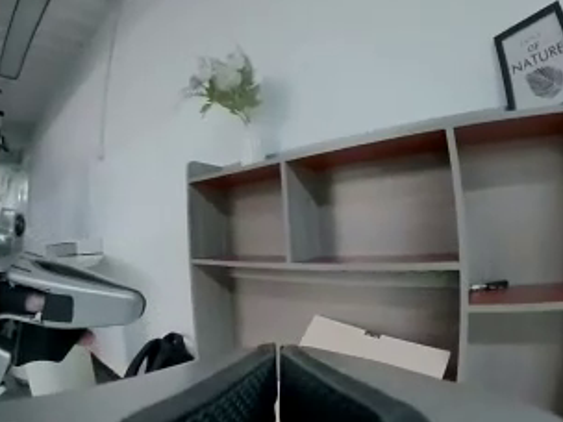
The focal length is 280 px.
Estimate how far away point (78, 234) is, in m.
1.615
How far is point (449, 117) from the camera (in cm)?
50.0
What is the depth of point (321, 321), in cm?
62.5
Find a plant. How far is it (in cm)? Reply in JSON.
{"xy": [225, 84], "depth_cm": 64.3}
